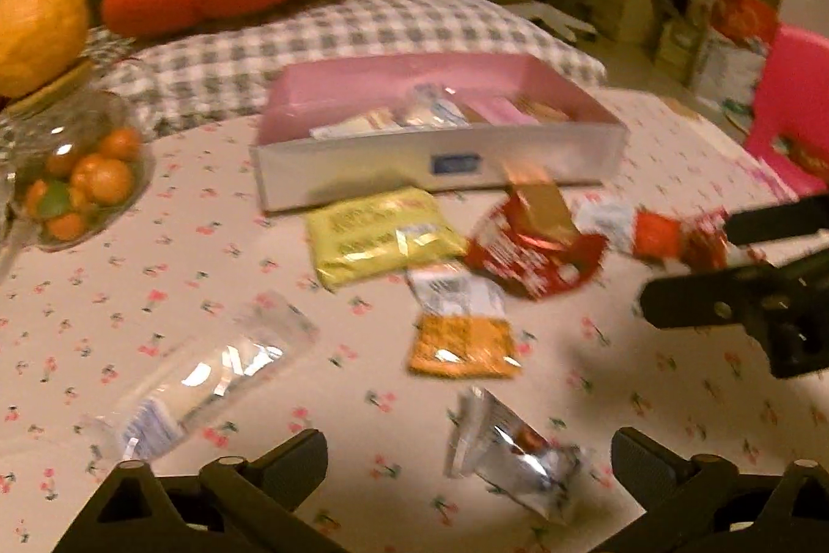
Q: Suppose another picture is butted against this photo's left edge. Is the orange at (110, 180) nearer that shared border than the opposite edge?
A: yes
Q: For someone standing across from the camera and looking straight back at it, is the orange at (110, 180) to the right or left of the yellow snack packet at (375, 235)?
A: right
